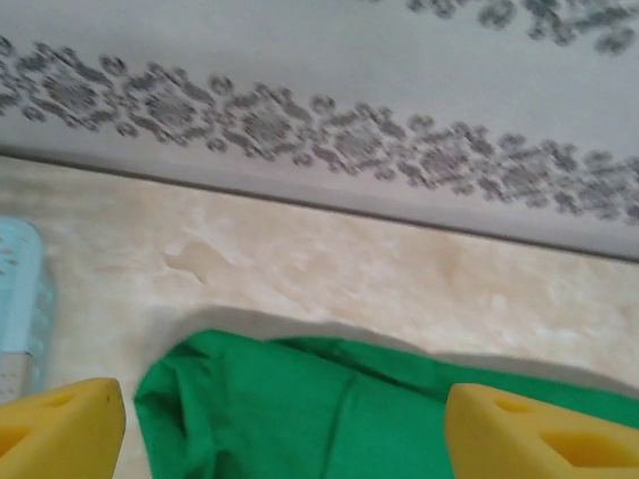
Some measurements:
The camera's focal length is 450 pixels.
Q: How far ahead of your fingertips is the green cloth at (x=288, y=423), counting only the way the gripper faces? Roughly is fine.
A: Roughly 12cm.
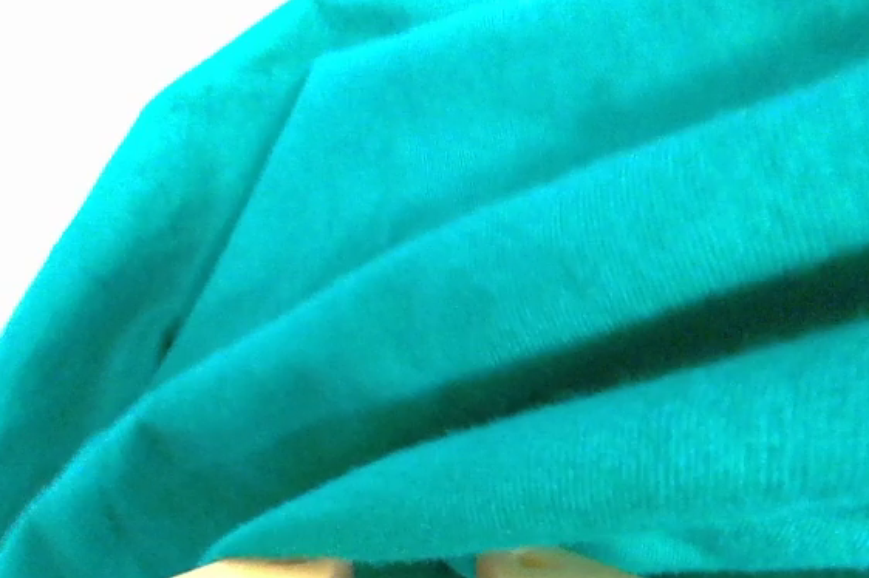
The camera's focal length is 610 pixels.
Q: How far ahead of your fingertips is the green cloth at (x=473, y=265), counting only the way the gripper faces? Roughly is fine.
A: Roughly 1cm.
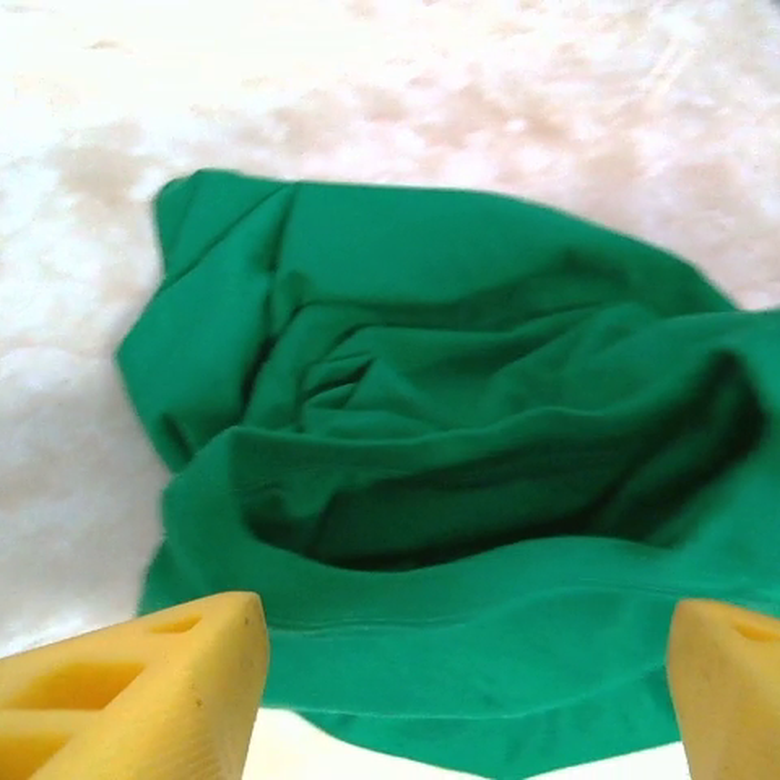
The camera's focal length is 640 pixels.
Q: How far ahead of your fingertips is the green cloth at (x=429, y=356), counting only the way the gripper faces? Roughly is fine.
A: Roughly 22cm.
